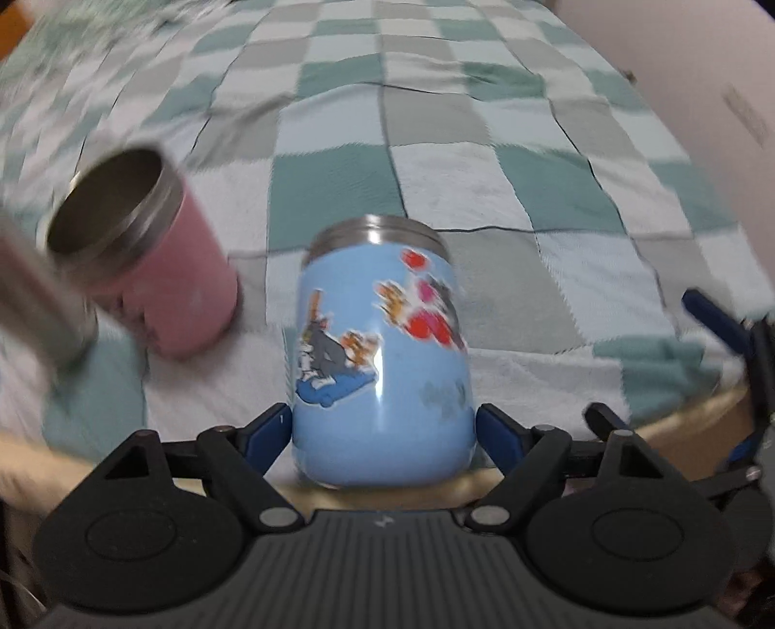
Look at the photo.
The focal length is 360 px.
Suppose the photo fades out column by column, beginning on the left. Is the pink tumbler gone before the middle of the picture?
yes
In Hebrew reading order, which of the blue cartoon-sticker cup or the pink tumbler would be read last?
the pink tumbler
